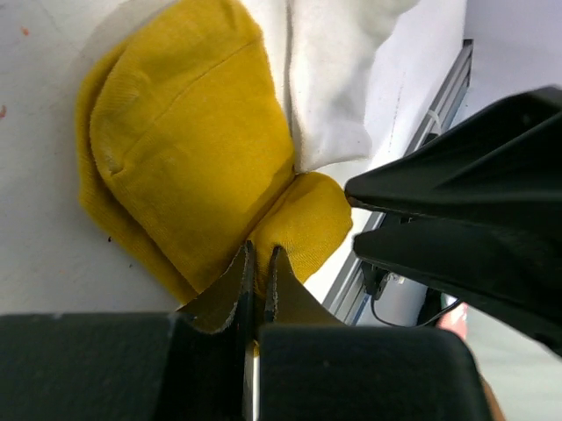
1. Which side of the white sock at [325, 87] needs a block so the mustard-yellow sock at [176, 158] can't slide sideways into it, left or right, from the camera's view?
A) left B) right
A
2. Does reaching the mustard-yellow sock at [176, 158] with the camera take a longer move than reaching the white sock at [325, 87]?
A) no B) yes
A
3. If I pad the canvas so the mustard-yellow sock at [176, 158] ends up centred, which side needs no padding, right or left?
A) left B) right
B
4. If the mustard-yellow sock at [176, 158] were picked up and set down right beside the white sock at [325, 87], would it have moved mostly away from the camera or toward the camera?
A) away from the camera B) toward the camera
A
